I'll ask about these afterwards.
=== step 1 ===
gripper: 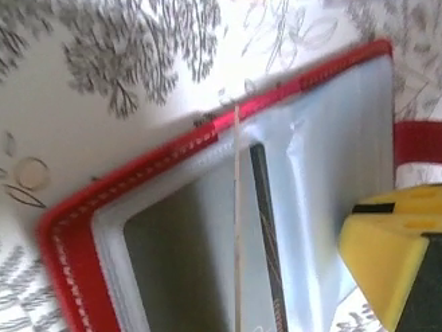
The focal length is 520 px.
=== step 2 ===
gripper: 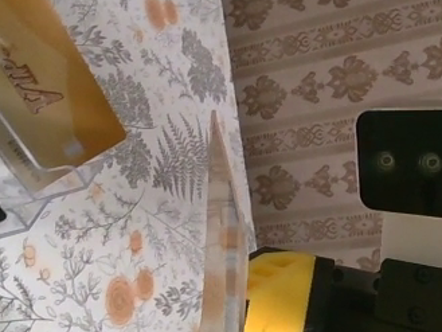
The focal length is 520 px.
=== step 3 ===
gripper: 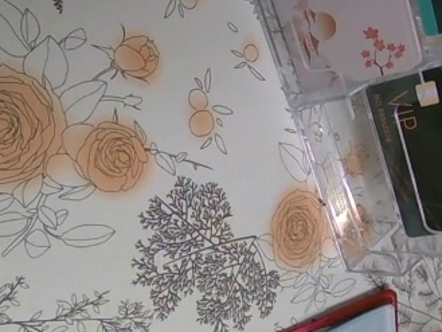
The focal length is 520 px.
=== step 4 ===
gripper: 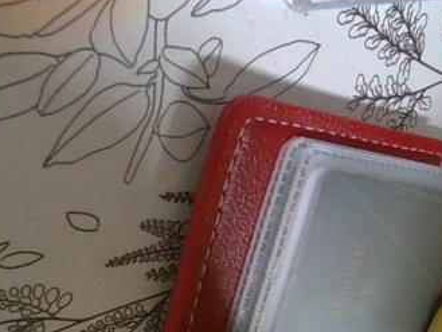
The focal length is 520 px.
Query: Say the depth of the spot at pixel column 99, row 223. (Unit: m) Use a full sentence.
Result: The spot at pixel column 99, row 223 lies at roughly 0.080 m from the camera.
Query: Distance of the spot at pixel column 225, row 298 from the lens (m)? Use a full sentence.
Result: The spot at pixel column 225, row 298 has a depth from the camera of 0.088 m.
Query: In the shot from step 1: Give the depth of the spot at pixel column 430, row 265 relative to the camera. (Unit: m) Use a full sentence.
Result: Along the camera's viewing axis, the spot at pixel column 430, row 265 is 0.157 m out.
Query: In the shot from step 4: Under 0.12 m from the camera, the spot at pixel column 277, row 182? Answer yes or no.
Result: Yes
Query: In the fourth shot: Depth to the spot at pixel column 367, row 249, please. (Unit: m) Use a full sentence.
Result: Looking through the camera, the spot at pixel column 367, row 249 is about 0.101 m away.
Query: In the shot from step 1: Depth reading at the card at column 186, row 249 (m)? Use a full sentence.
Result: The camera is separated from the card at column 186, row 249 by 0.146 m.
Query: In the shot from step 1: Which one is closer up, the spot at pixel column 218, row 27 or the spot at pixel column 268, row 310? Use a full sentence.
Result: Of the spot at pixel column 218, row 27 and the spot at pixel column 268, row 310, the shallower in depth is the spot at pixel column 218, row 27.
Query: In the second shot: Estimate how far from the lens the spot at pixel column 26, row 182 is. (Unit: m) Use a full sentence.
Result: The image puts the spot at pixel column 26, row 182 at a depth of 0.248 m.
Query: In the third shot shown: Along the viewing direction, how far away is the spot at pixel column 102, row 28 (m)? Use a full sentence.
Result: Seen from the camera, the spot at pixel column 102, row 28 lies at a depth of 0.195 m.
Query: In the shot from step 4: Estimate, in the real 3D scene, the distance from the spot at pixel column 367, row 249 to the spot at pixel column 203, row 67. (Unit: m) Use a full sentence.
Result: Taking depth into account, the spot at pixel column 367, row 249 and the spot at pixel column 203, row 67 are 0.048 m apart.
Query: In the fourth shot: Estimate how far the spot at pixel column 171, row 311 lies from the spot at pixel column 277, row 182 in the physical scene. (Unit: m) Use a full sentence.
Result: A string stretched from the spot at pixel column 277, row 182 to the spot at pixel column 171, row 311 would measure 0.028 m.
